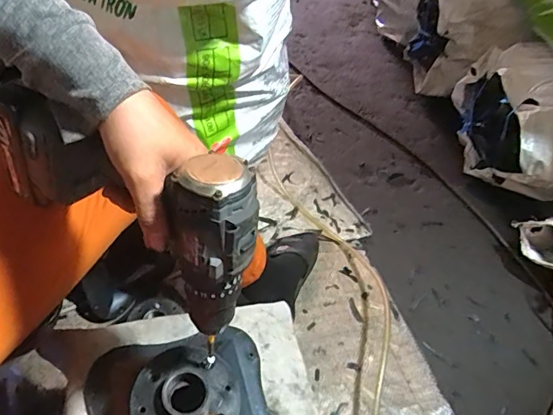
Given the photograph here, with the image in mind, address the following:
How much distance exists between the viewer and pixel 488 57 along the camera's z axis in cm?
121.8

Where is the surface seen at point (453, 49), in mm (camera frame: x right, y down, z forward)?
(510, -461, 1321)

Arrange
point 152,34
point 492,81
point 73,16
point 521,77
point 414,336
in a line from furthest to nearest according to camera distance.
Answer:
point 492,81 → point 521,77 → point 414,336 → point 152,34 → point 73,16

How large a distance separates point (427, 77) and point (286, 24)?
2.671 feet

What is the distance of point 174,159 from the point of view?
320 millimetres

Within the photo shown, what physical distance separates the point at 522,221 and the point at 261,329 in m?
0.70

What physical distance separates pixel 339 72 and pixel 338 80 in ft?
0.35

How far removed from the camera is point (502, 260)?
1016 mm

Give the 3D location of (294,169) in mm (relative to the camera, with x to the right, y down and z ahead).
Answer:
(44, -97, 1149)

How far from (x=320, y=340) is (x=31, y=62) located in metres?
0.67

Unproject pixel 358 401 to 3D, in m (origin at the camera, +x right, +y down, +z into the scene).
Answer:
(0.130, 0.312, 0.766)

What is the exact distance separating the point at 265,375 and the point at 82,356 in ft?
0.66

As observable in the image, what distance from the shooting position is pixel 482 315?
918 millimetres

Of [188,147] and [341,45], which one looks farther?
[341,45]

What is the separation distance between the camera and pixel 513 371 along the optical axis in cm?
83.6

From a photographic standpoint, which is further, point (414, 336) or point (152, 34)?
point (414, 336)

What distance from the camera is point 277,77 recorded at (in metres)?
0.79

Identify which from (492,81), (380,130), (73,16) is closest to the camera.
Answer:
(73,16)

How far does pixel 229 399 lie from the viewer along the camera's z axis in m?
0.43

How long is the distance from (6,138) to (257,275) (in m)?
0.44

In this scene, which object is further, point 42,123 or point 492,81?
point 492,81

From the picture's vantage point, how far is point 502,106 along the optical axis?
106.0cm

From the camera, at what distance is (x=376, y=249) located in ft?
3.26
